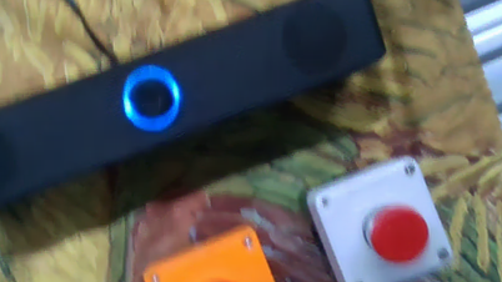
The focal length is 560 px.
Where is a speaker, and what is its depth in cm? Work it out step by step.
Pixel: (294, 49)
Opposite edges: (132, 62), (162, 142)
Span in pixels = sqrt((162 - 132)^2 + (142 - 62)^2) = 85 px
Real span: about 5.6 cm
Distance = focal length * real span / span in pixels = 560 * 5.6 / 85 = 36.9 cm
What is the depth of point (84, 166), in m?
0.365
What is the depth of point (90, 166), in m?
0.366
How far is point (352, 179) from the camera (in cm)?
37.0
